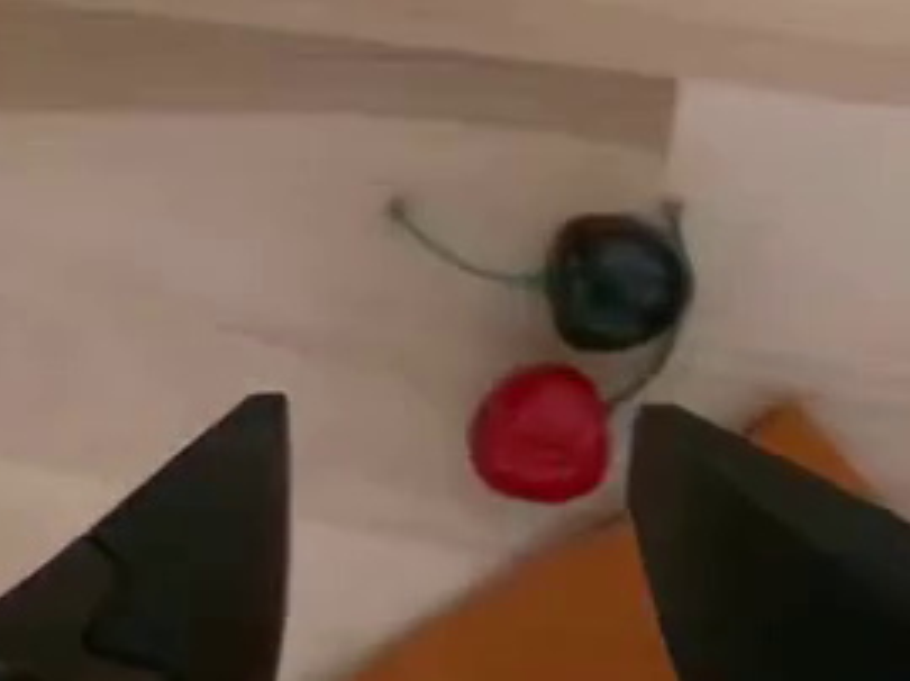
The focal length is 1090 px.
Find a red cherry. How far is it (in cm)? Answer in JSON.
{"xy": [540, 450], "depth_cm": 18.7}
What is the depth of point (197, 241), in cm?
21.6
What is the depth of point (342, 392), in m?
0.213
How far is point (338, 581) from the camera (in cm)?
21.5
